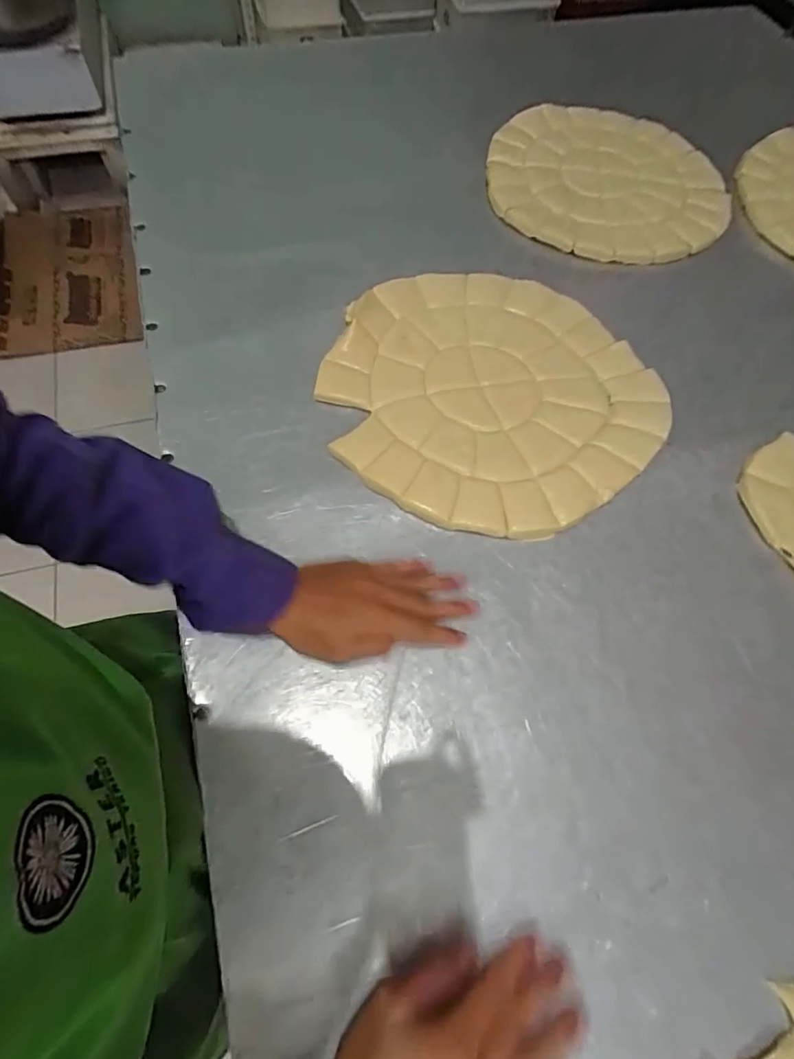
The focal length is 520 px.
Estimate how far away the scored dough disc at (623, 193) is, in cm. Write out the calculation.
Opposite edges: (487, 158), (732, 216)
True size ≈ 31.4 cm
Apparent size = sqrt((732 - 487)^2 + (216 - 158)^2) = 252 px
Distance = focal length * true size / apparent size = 520 * 31.4 / 252 = 64.8 cm
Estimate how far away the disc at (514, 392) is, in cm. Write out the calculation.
Opposite edges: (313, 397), (670, 397)
True size ≈ 34.4 cm
Apparent size = 670 - 313 = 357 px
Distance = focal length * true size / apparent size = 520 * 34.4 / 357 = 50.1 cm
